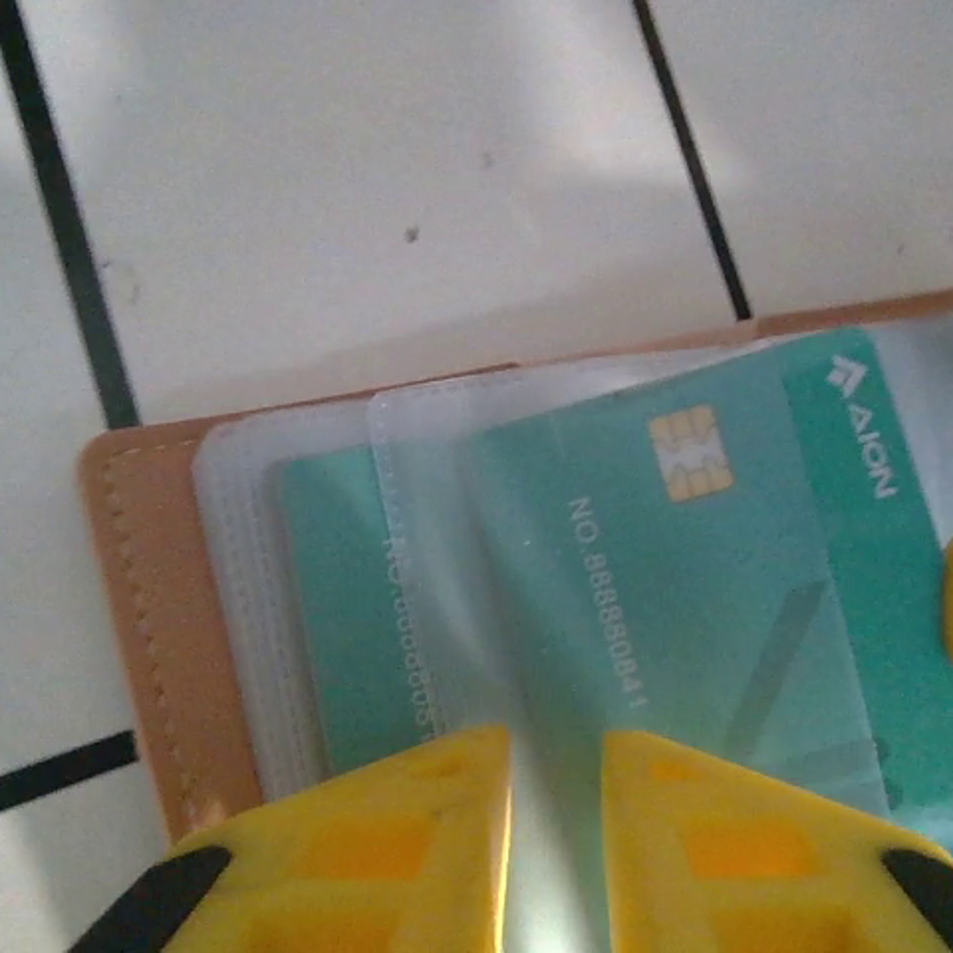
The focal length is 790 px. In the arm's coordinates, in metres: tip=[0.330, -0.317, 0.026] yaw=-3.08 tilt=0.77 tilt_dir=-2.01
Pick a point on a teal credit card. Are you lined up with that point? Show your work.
Teal credit card: at (693, 531)
Spot straight below the gripper: (545, 764)
Error right in the picture ≈ 0.015 m
Error up in the picture ≈ 0.028 m
Picture right, in the arm's axes = (cos(yaw), sin(yaw)) = (cos(-3.08), sin(-3.08)) = (-0.998, -0.062)
Picture up, in the arm's axes = (-sin(yaw), cos(yaw)) = (0.062, -0.998)
Move = error right · picture right + error up · picture up = 0.015 · (-0.998, -0.062) + 0.028 · (0.062, -0.998) = (-0.013, -0.029) m
Goal = tip + move = (0.330, -0.317) + (-0.013, -0.029) = (0.317, -0.346) m
Length of the move = √((-0.013)² + (-0.029)²) = 0.032 m
Lined up (within 0.02 m)? 0.032 ≥ 0.02, so no
